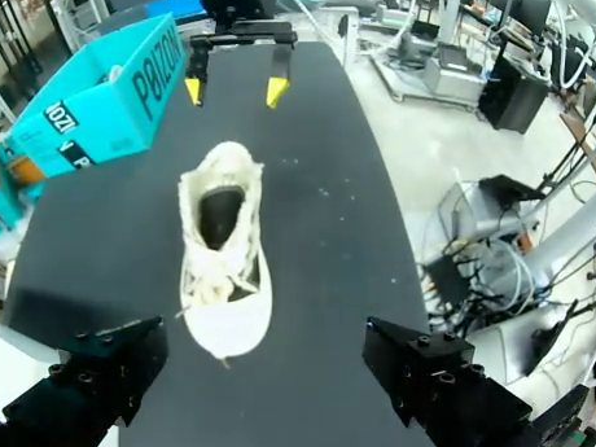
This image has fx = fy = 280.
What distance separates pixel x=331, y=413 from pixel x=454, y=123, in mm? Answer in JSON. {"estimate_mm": 1981}
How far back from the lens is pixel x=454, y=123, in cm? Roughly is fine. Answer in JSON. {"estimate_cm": 163}
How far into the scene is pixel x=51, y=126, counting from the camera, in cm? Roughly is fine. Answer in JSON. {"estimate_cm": 31}
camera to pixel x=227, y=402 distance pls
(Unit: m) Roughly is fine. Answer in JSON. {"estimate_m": 0.24}
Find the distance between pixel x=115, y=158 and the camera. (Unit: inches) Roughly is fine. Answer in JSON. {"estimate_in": 17}
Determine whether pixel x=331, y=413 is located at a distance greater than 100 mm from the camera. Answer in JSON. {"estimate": true}
